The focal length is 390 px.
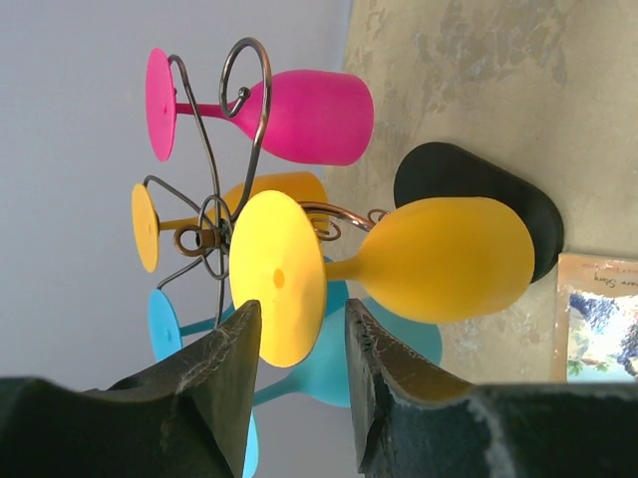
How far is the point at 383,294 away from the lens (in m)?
0.20

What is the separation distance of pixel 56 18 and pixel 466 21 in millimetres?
453

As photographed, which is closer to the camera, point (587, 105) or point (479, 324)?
point (587, 105)

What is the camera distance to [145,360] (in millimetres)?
651

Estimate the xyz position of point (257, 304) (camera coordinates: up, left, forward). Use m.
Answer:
(-0.022, 0.024, 0.139)

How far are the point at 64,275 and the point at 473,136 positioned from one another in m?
0.56

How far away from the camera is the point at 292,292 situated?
15.8cm

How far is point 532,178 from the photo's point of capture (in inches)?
15.76

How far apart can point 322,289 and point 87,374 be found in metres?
0.62

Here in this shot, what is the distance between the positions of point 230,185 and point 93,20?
267mm

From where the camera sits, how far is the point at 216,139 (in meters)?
0.57

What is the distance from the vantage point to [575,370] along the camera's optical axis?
37.9 centimetres

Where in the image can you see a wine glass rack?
(209, 239)

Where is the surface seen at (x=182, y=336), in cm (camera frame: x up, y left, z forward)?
(-7.0, 10.5, 28.8)

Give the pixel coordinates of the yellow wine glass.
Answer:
(439, 259)

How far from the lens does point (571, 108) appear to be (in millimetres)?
364

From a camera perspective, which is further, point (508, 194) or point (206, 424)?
point (508, 194)

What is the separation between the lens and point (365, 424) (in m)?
0.09

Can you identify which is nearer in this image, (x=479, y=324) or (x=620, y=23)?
(x=620, y=23)
